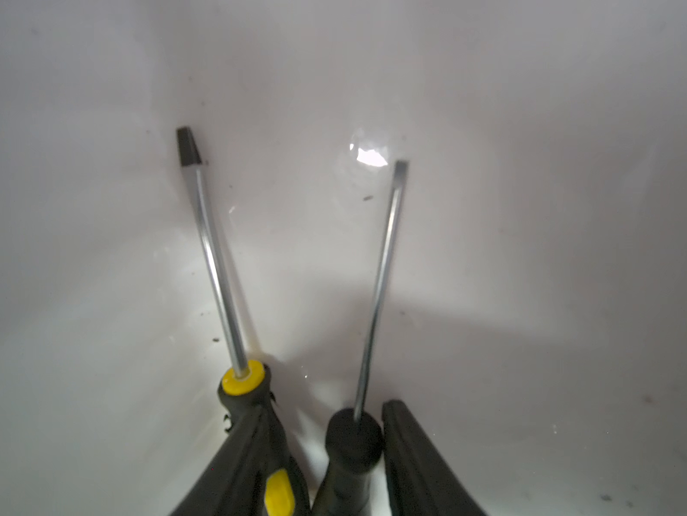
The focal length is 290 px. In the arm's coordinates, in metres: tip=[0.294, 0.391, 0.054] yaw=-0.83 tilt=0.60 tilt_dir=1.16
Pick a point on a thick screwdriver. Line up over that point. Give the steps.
Thick screwdriver: pixel (353, 433)
Going straight down, the gripper lands at: (327, 417)
Gap right in the picture ≈ 0.009 m
Gap up in the picture ≈ -0.003 m
Picture right, in the arm's axes = (cos(yaw), sin(yaw)) = (cos(-0.83), sin(-0.83)) = (0.675, -0.738)
Picture up, in the arm's axes = (-sin(yaw), cos(yaw)) = (0.738, 0.675)
Move = gap right × picture right + gap up × picture up = 0.009 × (0.675, -0.738) + (-0.003) × (0.738, 0.675) = (0.004, -0.009) m
Target = tip + move = (0.294, 0.391) + (0.004, -0.009) = (0.298, 0.382) m
Distance to move = √(0.004² + (-0.009)²) = 0.010 m
Already lined up (within 0.02 m)? 0.010 < 0.02, so yes
